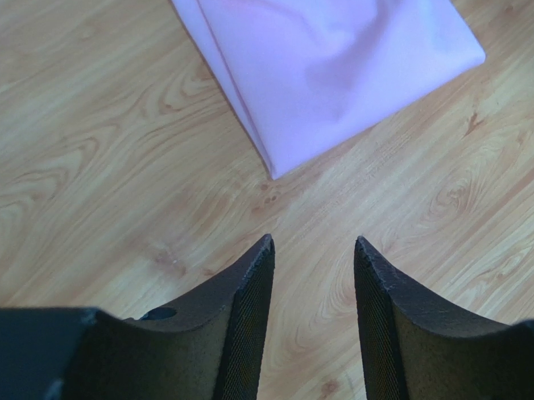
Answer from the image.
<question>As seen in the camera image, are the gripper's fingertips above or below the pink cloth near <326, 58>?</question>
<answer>below</answer>
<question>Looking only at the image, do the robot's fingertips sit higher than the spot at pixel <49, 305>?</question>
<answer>yes</answer>
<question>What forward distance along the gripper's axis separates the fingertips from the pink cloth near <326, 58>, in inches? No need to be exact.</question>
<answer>7</answer>
